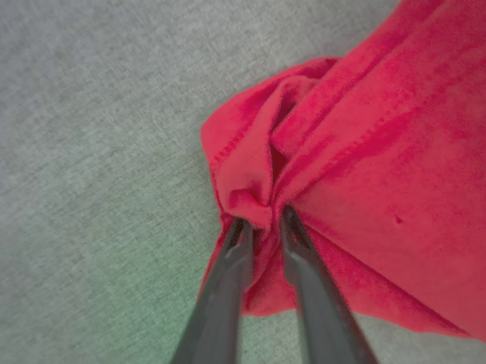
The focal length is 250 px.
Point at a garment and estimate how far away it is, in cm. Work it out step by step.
Pixel: (401, 152)
Endpoints: (382, 25), (382, 318)
Size in pixels = 318 − 25 = 293 px
True size ≈ 11.6 cm
Distance = focal length × true size ÷ size in pixels = 250 × 11.6 ÷ 293 = 9.9 cm
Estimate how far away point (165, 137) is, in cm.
9.4
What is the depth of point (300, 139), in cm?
9.0
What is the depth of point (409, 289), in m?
0.102
